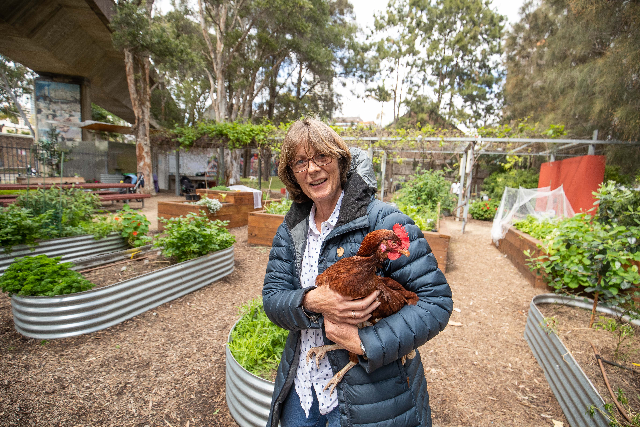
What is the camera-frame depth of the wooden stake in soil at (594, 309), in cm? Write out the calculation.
Edges: (597, 291), (590, 328)
Real size across the line of sight ≈ 35.5 cm
Apparent size = √((597 − 590)² + (328 − 291)²) = 38 px
Focal length ≈ 280 px
Distance = focal length × real size / apparent size = 280 × 35.5 / 38 = 261.6 cm
